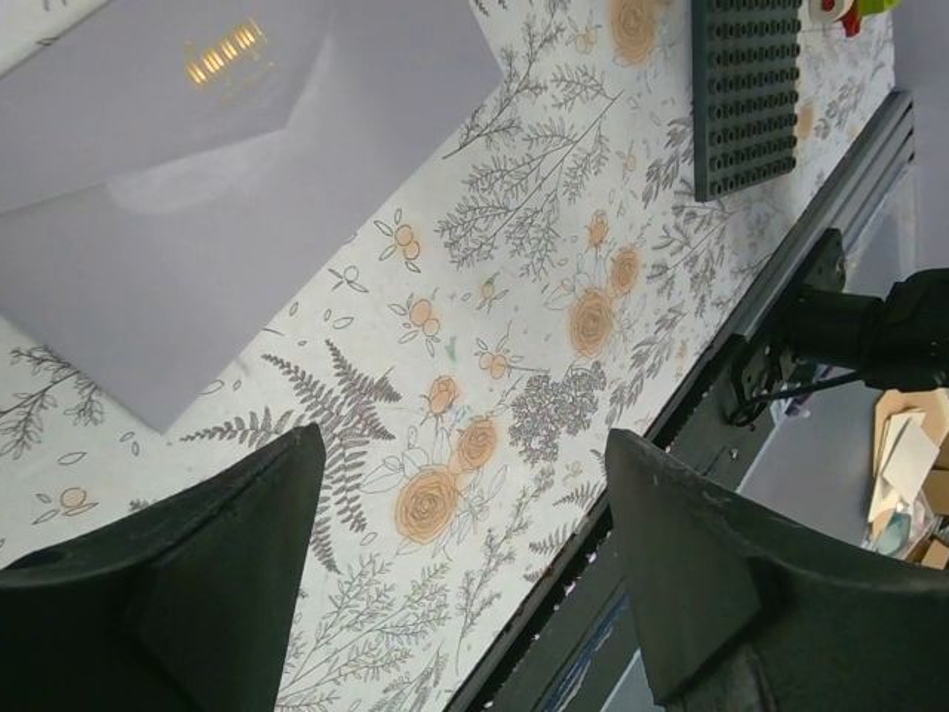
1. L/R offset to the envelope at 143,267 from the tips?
Left 0.111 metres.
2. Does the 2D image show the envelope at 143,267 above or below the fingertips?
Above.
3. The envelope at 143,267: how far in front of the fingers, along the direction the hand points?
0.083 metres.
